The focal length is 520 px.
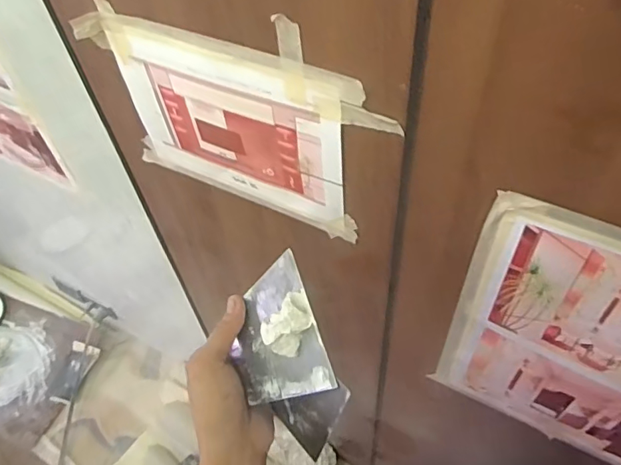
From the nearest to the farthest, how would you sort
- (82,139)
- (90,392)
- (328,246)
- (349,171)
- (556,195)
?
(556,195) < (349,171) < (328,246) < (82,139) < (90,392)

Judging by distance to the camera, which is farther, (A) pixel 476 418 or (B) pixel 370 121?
(A) pixel 476 418

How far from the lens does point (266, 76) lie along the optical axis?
1.648 ft

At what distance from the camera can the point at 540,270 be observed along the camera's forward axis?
50.9cm

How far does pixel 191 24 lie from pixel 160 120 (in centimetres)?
17.6

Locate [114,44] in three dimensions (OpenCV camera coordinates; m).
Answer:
(-0.222, -0.213, 0.589)

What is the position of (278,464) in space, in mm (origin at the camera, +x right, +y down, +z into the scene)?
(-86, 619, 1387)

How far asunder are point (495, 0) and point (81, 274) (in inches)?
64.09

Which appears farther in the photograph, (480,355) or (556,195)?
(480,355)

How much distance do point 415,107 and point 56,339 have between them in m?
1.69

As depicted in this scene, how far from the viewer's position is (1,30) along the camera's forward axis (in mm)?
717

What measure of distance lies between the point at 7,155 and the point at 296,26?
84.7cm

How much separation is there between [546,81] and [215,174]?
433mm

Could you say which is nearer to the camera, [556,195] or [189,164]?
[556,195]

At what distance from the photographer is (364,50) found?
0.43m

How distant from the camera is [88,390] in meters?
1.62

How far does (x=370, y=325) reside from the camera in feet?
2.59

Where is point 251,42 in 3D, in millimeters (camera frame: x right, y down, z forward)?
(-54, -176, 479)

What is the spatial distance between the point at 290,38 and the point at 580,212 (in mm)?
288

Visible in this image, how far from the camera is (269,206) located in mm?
673

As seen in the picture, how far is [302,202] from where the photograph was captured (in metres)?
0.63

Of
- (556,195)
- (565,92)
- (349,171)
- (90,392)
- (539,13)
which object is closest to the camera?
(539,13)

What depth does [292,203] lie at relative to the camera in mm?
645
